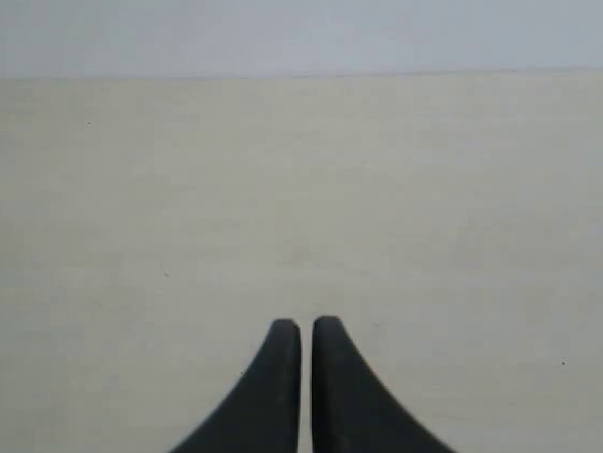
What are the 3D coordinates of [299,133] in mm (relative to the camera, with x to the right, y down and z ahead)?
(-2, -96, 548)

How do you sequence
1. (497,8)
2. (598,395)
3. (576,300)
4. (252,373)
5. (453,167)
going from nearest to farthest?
1. (252,373)
2. (598,395)
3. (576,300)
4. (453,167)
5. (497,8)

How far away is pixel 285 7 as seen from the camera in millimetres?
616

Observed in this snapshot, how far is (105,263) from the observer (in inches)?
15.57

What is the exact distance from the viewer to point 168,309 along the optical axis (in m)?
0.358

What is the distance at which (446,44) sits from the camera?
2.102 ft

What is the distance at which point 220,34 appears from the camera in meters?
0.638

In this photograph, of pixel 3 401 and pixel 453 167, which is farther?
pixel 453 167

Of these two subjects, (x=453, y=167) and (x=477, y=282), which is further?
(x=453, y=167)

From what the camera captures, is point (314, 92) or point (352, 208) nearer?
point (352, 208)

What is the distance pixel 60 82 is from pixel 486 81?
526 millimetres

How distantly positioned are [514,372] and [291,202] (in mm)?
220

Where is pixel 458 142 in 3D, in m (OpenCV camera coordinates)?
(0.155, -0.083, 0.526)

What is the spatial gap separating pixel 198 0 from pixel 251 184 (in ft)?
0.894

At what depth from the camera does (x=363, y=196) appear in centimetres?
45.6

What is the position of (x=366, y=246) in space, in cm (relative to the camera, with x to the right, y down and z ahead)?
(4.9, 1.5, 40.3)

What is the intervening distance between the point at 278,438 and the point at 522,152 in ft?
1.621

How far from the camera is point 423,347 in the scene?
12.90 inches

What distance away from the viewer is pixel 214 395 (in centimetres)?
30.5

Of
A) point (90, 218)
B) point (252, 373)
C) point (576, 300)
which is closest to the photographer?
point (252, 373)

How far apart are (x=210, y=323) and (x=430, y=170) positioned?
251mm

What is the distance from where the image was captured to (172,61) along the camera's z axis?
662 mm
